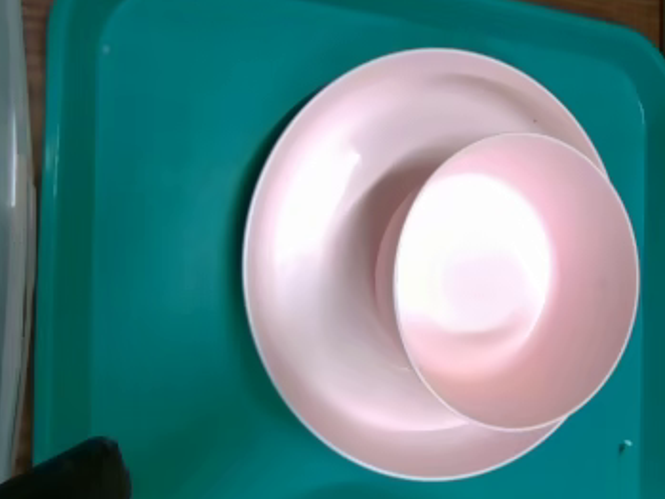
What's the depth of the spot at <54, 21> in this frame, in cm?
22.7 cm.
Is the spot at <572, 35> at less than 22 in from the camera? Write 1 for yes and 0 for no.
1
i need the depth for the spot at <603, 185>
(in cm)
25.2 cm.
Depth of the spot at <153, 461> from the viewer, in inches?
9.7 in.
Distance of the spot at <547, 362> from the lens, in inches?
10.8 in.
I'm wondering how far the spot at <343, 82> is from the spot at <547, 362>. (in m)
0.154 m.
